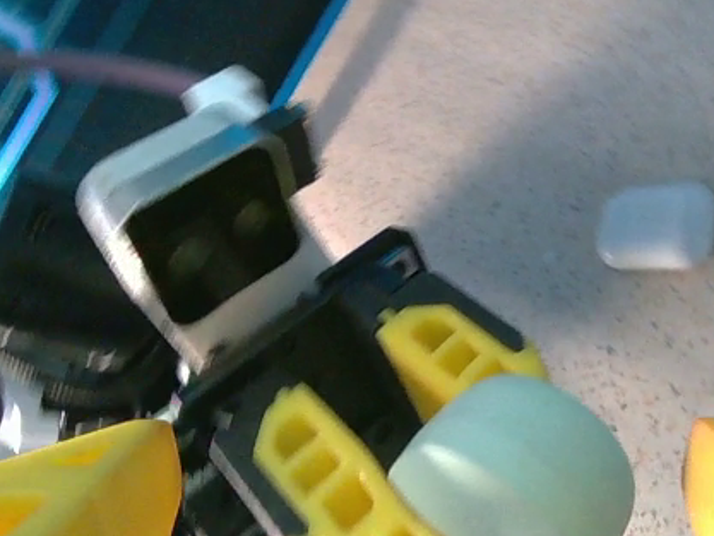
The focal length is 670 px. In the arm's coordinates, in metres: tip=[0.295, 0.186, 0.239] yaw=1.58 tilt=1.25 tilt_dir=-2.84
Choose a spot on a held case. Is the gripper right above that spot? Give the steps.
Held case: pixel (521, 483)
Where the gripper would land: (558, 502)
Gap right in the image ~ -0.004 m
Gap up in the image ~ 0.003 m
Image right, in the arm's axes = (cos(yaw), sin(yaw)) = (cos(1.58), sin(1.58)) = (-0.009, 1.000)
Image up, in the arm's axes = (-sin(yaw), cos(yaw)) = (-1.000, -0.009)
Move = gap right * image right + gap up * image up = -0.004 * (-0.009, 1.000) + 0.003 * (-1.000, -0.009) = (-0.003, -0.004) m
Goal = tip + move = (0.295, 0.186) + (-0.003, -0.004) = (0.292, 0.182) m
Distance to move = sqrt((-0.003)**2 + (-0.004)**2) = 0.005 m
Lined up (within 0.02 m)? 0.005 < 0.02, so yes
